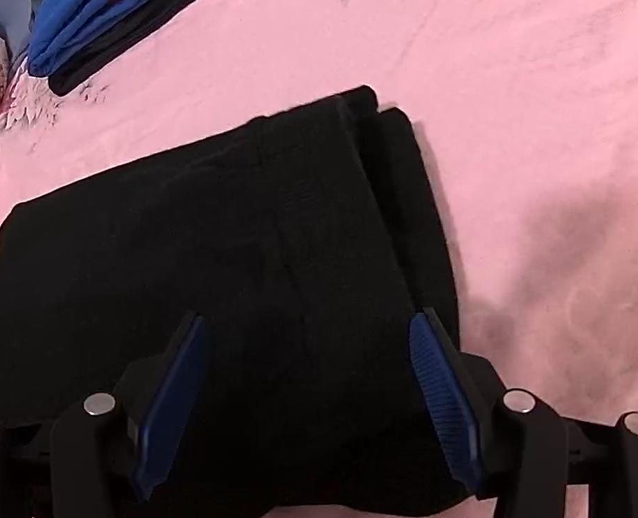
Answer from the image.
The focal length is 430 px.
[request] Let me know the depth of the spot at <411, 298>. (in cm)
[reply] 14.1
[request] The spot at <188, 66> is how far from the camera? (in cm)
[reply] 31.9
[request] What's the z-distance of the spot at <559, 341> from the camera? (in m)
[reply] 0.133
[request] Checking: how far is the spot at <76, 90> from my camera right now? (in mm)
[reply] 402
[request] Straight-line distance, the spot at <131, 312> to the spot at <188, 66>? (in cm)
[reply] 23.5
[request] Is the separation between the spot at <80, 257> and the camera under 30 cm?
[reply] Yes.
